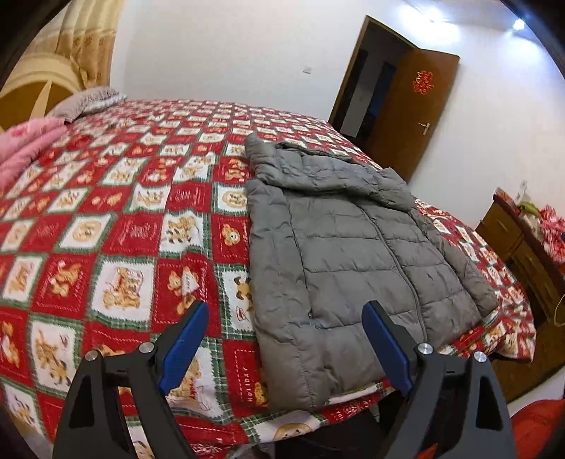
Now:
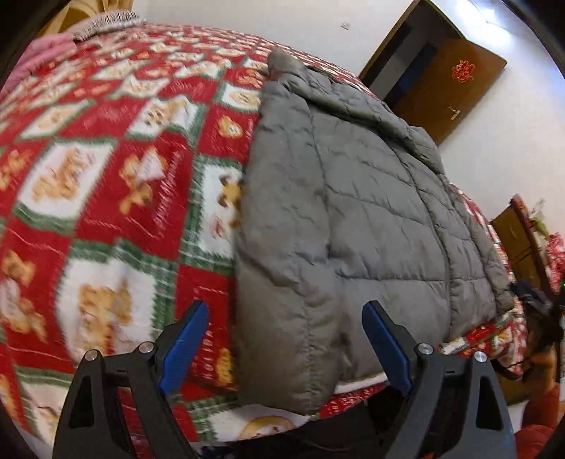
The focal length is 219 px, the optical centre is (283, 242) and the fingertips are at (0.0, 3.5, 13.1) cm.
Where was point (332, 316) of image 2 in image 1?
[315, 354]
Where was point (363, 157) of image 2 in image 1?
[332, 231]
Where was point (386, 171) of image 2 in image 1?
[352, 236]
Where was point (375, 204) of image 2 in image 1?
[343, 271]
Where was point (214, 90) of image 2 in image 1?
[209, 196]
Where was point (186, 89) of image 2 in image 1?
[188, 199]
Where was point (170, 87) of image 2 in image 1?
[174, 197]
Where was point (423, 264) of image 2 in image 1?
[390, 304]
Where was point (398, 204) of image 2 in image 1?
[364, 262]
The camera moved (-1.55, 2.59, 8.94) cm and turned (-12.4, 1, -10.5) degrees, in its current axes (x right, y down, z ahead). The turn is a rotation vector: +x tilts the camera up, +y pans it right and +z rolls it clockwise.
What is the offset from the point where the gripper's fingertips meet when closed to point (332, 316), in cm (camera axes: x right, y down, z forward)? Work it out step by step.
In image 1: (315, 354)
Lens distortion: noticeable, but triangulation still works here
With the camera's turn undone = (315, 354) rotated by (12.4, -1, 10.5) degrees = (294, 303)
Disparity in x = 294 - 332 = -38 px
Pixels from centre = 294 - 283 = 11 px
Depth = (focal length · move right - pixels from centre · move ahead) / disparity = (219 · (-1.55) - 11 · 8.94) / (-38) = (-339.45 - 98.34) / (-38) = -437.79 / (-38) = 11.5 cm
Right of the camera ≈ 2.7 cm
Down from the camera ≈ 4.1 cm
Offset = (right, down, depth) - fingertips = (2.7, 4.1, 11.5) - (0.0, 3.5, 13.1) = (2.7, 0.6, -1.6) cm
Between the fingers? maybe
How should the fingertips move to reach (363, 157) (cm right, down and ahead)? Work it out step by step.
In image 1: (332, 231)
Lens distortion: too large to triangulate
Depth by eye ≈ 23.1 cm
Right of the camera ≈ 9.4 cm
Down from the camera ≈ -10.1 cm
Offset = (right, down, depth) - fingertips = (9.4, -10.1, 23.1) - (0.0, 3.5, 13.1) = (9.4, -13.6, 10.0) cm
Between the fingers? no
